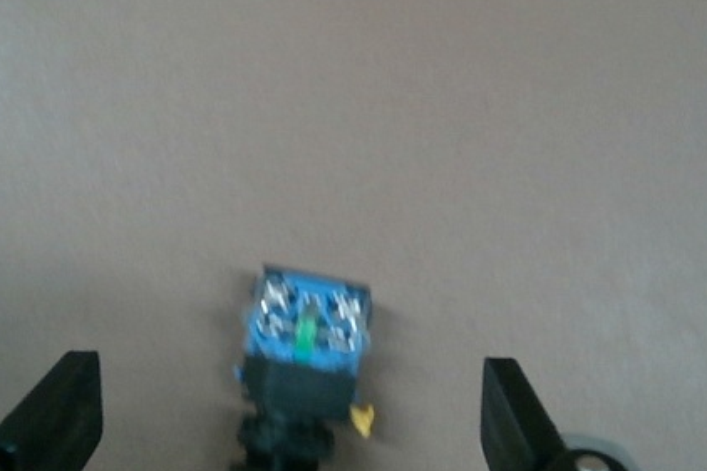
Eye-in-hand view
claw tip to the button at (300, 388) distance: 11 mm
